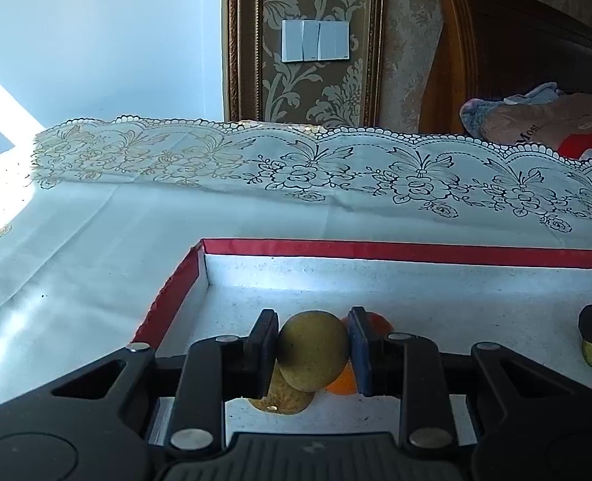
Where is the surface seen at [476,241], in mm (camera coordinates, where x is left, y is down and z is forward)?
(-147, 2, 309)

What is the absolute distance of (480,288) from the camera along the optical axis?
24.9cm

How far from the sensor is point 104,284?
25.7 cm

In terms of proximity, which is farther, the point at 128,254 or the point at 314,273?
the point at 128,254

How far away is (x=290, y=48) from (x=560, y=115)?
0.89 meters

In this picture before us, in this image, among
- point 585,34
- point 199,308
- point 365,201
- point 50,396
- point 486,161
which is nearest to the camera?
point 50,396

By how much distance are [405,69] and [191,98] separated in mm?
630

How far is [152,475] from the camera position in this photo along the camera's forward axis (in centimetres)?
5.2

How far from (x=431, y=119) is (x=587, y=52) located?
142.3 cm

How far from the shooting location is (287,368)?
0.443 ft

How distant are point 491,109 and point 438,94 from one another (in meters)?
0.16

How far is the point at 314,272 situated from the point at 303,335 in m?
0.12

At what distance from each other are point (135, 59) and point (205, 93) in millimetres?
161

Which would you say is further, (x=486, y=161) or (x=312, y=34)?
(x=312, y=34)

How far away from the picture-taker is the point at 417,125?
3.866 ft

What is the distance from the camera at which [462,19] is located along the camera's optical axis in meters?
0.94

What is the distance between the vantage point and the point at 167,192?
0.37 meters

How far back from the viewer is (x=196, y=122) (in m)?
0.56

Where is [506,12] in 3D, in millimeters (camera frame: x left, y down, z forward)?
(-704, -759, 1073)

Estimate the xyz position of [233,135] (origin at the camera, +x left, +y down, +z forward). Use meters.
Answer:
(0.083, -0.136, 0.515)

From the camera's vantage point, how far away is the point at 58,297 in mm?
243

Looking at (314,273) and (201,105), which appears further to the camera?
(201,105)

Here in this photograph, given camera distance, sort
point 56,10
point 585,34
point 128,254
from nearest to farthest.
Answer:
point 128,254 → point 56,10 → point 585,34
